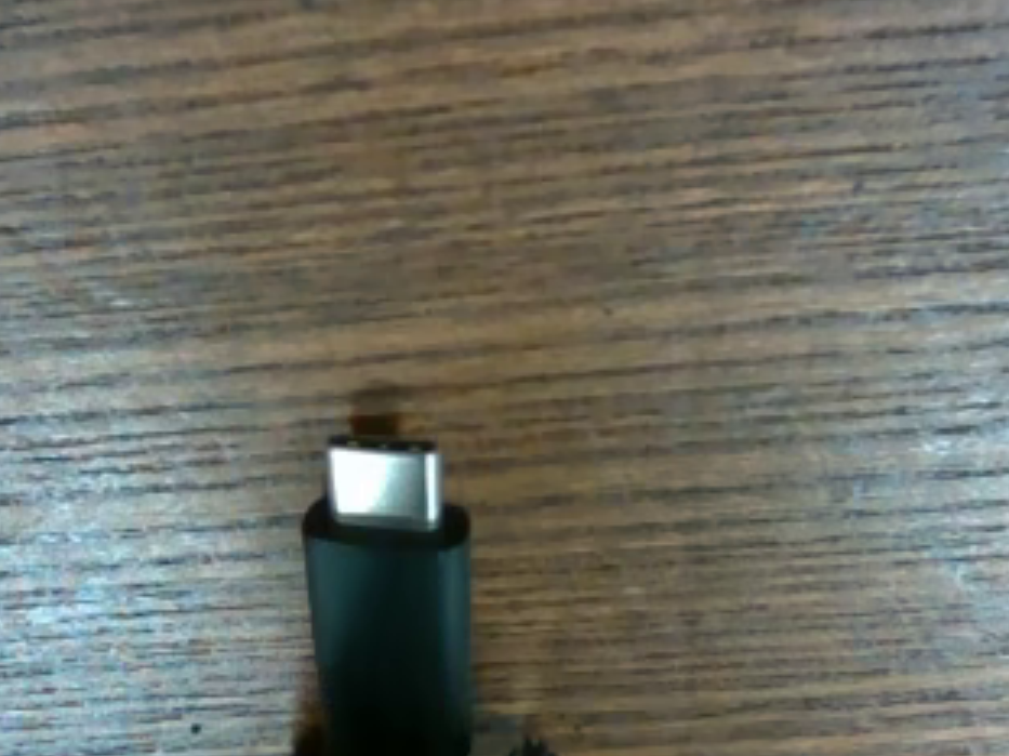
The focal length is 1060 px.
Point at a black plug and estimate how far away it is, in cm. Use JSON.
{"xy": [384, 530], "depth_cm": 7.9}
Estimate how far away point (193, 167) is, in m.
0.068
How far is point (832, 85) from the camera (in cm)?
6.5
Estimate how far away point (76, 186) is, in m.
0.069
